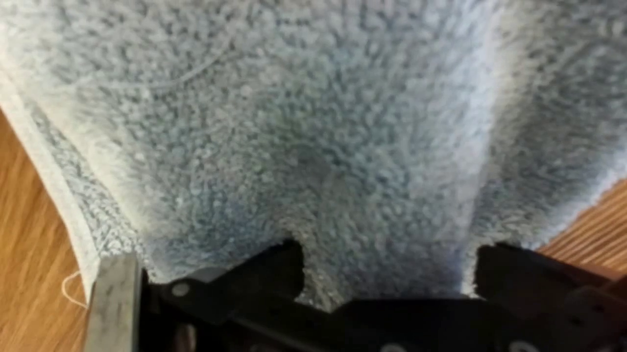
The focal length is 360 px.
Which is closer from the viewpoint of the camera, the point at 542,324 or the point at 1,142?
the point at 542,324

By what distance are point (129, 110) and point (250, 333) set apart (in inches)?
2.76

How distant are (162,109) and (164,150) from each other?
0.53 inches

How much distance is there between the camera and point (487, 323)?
0.085 meters

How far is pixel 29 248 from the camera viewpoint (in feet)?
0.468

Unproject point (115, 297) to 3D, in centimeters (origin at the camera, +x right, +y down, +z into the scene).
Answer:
(-5.1, 3.1, 9.2)

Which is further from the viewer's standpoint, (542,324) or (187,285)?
(187,285)

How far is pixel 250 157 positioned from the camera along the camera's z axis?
0.117m

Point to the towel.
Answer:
(343,121)

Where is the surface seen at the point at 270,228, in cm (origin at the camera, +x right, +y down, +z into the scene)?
(-1.6, 1.9, 13.3)

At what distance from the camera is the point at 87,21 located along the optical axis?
0.298ft

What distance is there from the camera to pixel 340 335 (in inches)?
2.99

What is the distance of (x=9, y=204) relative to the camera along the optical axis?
129 millimetres

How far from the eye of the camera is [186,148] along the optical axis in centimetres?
11.0

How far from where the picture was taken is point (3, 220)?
0.438 feet

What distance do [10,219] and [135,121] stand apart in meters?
0.074

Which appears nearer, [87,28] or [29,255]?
[87,28]

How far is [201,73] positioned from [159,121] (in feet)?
0.064
